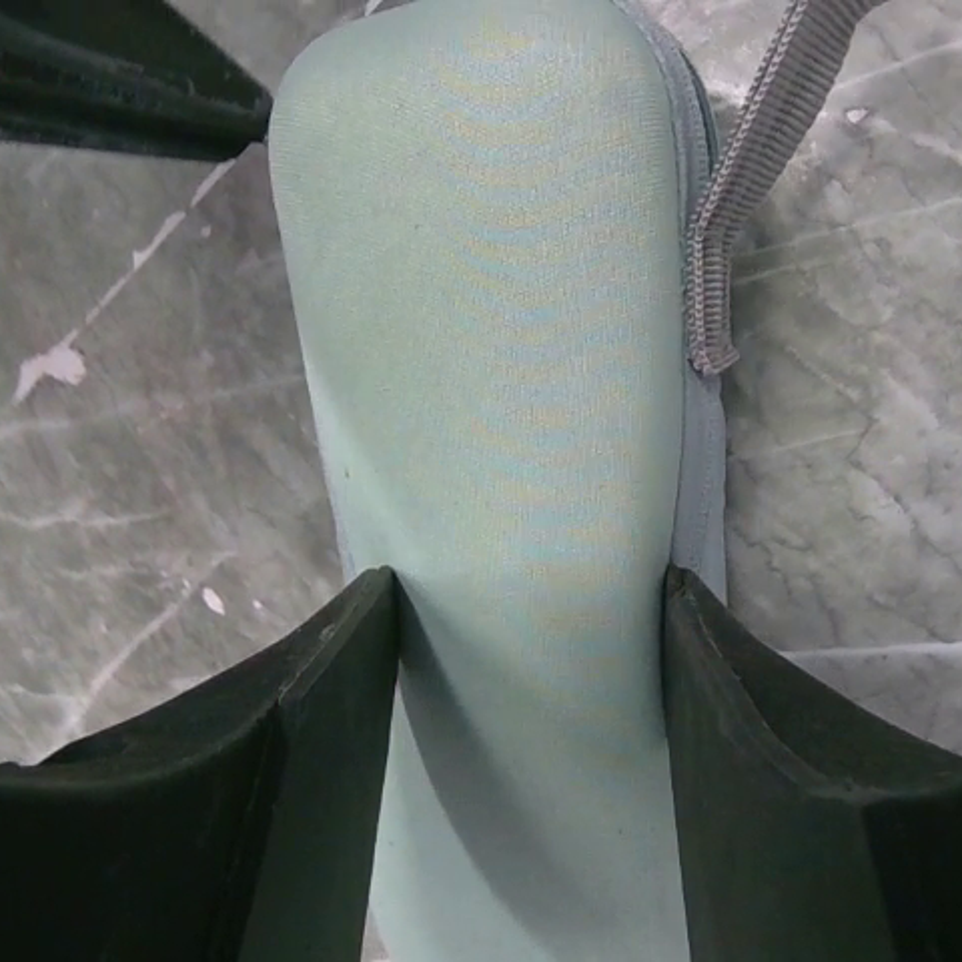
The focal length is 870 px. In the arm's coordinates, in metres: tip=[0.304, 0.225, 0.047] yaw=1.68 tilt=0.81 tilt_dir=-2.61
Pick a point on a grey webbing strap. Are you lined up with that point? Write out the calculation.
Grey webbing strap: at (784, 109)
Spot straight below the gripper: (533, 585)
Offset right in the picture ≈ 0.039 m
Offset up in the picture ≈ 0.076 m
Picture right, in the arm's axes = (cos(yaw), sin(yaw)) = (cos(1.68), sin(1.68)) = (-0.109, 0.994)
Picture up, in the arm's axes = (-sin(yaw), cos(yaw)) = (-0.994, -0.109)
Move = offset right × picture right + offset up × picture up = 0.039 × (-0.109, 0.994) + 0.076 × (-0.994, -0.109) = (-0.080, 0.030) m
Goal = tip + move = (0.304, 0.225) + (-0.080, 0.030) = (0.224, 0.255) m
Distance to move = √((-0.080)² + 0.030²) = 0.085 m
Lined up (within 0.02 m)? 0.085 ≥ 0.02, so no
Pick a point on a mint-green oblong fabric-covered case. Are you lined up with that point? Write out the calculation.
Mint-green oblong fabric-covered case: at (490, 139)
Spot straight below the gripper: (533, 585)
Offset right in the picture ≈ 0.003 m
Offset up in the picture ≈ 0.070 m
Picture right, in the arm's axes = (cos(yaw), sin(yaw)) = (cos(1.68), sin(1.68)) = (-0.109, 0.994)
Picture up, in the arm's axes = (-sin(yaw), cos(yaw)) = (-0.994, -0.109)
Move = offset right × picture right + offset up × picture up = 0.003 × (-0.109, 0.994) + 0.070 × (-0.994, -0.109) = (-0.070, -0.005) m
Goal = tip + move = (0.304, 0.225) + (-0.070, -0.005) = (0.234, 0.220) m
Distance to move = √((-0.070)² + (-0.005)²) = 0.070 m
Lined up (within 0.02 m)? 0.070 ≥ 0.02, so no
